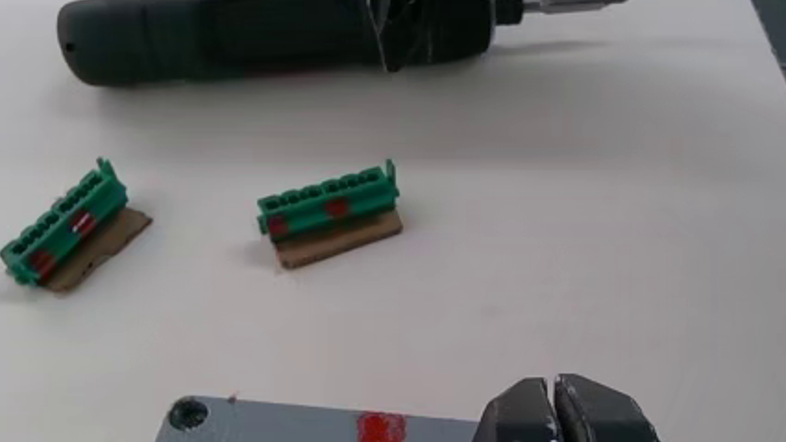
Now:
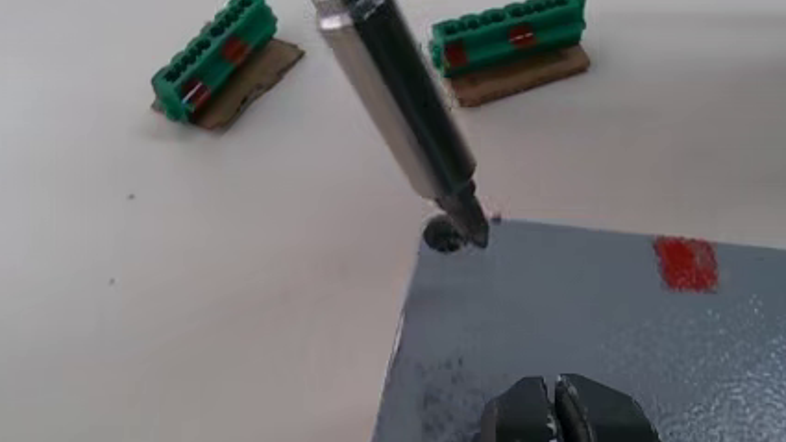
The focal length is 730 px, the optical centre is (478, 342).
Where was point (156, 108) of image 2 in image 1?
[8, 273]
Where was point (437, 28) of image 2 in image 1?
[260, 203]
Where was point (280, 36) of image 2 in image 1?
[131, 205]
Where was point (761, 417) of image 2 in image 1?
out of view
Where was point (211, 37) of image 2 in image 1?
[60, 212]
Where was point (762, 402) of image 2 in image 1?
out of view
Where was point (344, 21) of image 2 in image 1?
moved
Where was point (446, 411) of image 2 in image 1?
out of view
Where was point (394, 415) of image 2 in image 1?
out of view
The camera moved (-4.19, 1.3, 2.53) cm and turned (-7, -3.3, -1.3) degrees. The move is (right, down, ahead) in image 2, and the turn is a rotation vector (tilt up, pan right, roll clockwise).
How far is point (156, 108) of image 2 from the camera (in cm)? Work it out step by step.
In image 1: (8, 273)
Lens distortion: small
Corrected for the turn = (8, 273) rotated by (7, 3.3, 1.3) degrees = (60, 175)
Shift in x = 60 - 156 = -96 px
Pixels from centre = 60 - 478 = -418 px
Depth = (focal length · move right - pixels from centre · move ahead) / shift = (730 · (-4.19) - (-418) · 2.53) / (-96) = (-3058.7 - (-1057.54)) / (-96) = -2001.16 / (-96) = 20.8 cm
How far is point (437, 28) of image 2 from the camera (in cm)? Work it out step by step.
In image 1: (260, 203)
Lens distortion: small
Corrected for the turn = (260, 203) rotated by (7, 3.3, 1.3) degrees = (303, 106)
Shift in x = 303 - 437 = -134 px
Pixels from centre = 303 - 478 = -175 px
Depth = (focal length · move right - pixels from centre · move ahead) / shift = (730 · (-4.19) - (-175) · 2.53) / (-134) = (-3058.7 - (-442.75)) / (-134) = -2615.95 / (-134) = 19.5 cm
